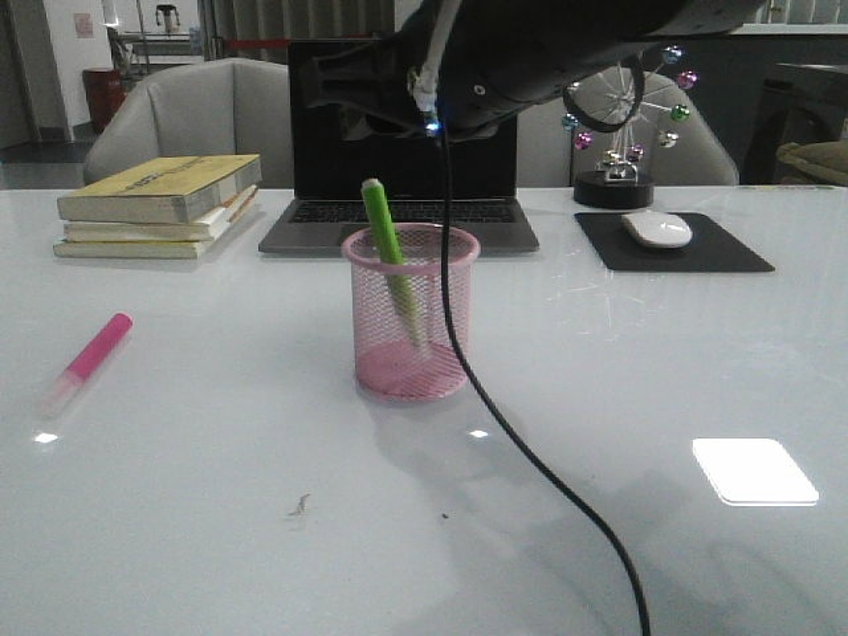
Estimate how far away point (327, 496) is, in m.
0.356
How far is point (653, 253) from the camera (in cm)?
68.5
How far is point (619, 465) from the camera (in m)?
0.376
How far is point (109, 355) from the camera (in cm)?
48.6
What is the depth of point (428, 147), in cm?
86.6
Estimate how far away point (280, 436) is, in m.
0.405
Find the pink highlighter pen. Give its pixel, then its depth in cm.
(90, 361), 46.3 cm
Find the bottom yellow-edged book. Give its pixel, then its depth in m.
(65, 248), 0.697 m
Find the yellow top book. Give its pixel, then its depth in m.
(118, 191), 0.726 m
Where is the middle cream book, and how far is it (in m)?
(206, 225), 0.698 m
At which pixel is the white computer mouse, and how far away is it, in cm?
(649, 228), 70.3 cm
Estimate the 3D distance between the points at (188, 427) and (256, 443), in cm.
5.0
